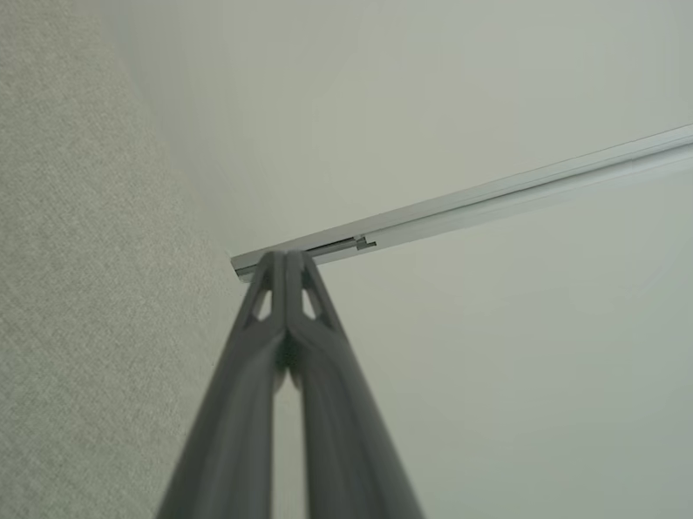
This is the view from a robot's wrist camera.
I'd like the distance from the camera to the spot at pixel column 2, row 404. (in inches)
Measured from the camera, the spot at pixel column 2, row 404 is 6.4 in away.
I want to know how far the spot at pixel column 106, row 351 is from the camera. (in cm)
The distance from the camera to the spot at pixel column 106, row 351 is 22.8 cm.
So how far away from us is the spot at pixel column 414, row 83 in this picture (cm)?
From the viewpoint of this photo, the spot at pixel column 414, row 83 is 64.9 cm away.
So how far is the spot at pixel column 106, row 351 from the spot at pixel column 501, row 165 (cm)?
The segment joining the spot at pixel column 106, row 351 and the spot at pixel column 501, row 165 has a length of 64.8 cm.
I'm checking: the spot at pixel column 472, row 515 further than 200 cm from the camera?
no
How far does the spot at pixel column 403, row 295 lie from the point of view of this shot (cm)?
Looking through the camera, the spot at pixel column 403, row 295 is about 83.7 cm away.
